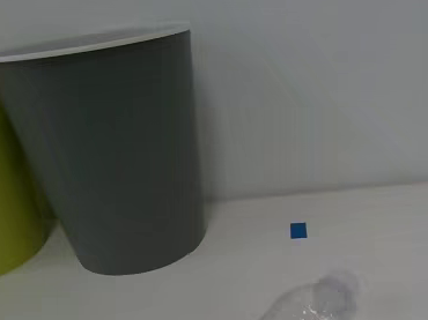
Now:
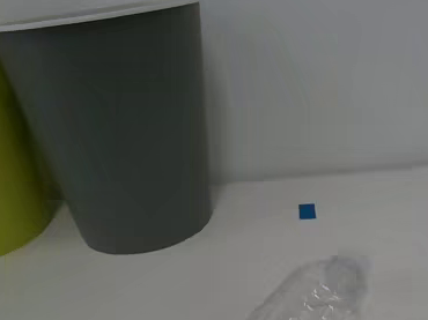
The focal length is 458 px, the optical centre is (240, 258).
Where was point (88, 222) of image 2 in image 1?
[82, 243]
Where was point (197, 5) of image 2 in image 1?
[188, 33]
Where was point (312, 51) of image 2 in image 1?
[303, 73]
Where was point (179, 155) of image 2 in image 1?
[172, 178]
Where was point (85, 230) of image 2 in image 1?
[79, 251]
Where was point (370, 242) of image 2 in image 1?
[360, 261]
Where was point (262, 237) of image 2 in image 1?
[253, 257]
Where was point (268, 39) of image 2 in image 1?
[260, 62]
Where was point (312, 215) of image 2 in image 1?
[303, 234]
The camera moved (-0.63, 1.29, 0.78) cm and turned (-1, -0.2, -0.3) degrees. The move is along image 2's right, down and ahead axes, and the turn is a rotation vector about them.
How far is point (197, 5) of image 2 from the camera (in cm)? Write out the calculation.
Match in image 1: (188, 33)
Lens distortion: too large to triangulate
Estimated depth ~ 40.7 cm
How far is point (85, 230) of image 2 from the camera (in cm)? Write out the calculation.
Match in image 1: (79, 251)
Lens distortion: small
With the camera's turn undone = (79, 251) rotated by (1, 0.2, 0.3) degrees = (81, 242)
Parallax in y = 242 - 230 = 12 px
Pixels from centre = 242 - 258 = -16 px
Depth = (focal length * move down - pixels from centre * move ahead) / parallax = (458 * 1.29 - (-16) * 0.78) / 12 = (590.82 - (-12.48)) / 12 = 603.3 / 12 = 50.3 cm
